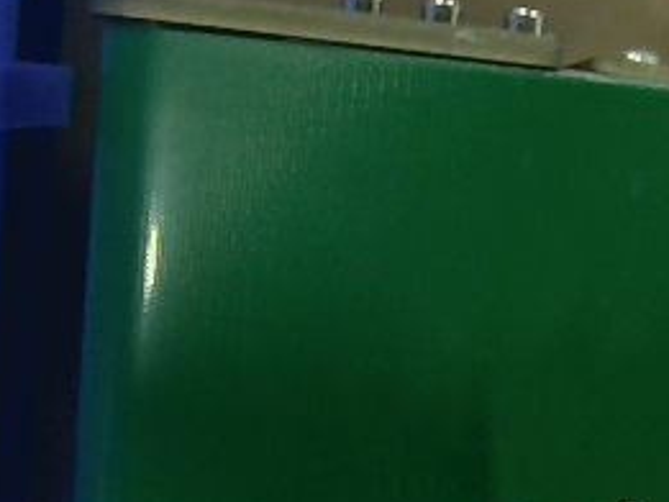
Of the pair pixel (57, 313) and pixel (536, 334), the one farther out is pixel (57, 313).
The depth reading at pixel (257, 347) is 208 mm.
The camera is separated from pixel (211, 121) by 204 mm.
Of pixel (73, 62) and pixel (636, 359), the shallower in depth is pixel (636, 359).
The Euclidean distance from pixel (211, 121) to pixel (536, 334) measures 66 mm.
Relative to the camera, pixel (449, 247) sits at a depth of 203 mm.
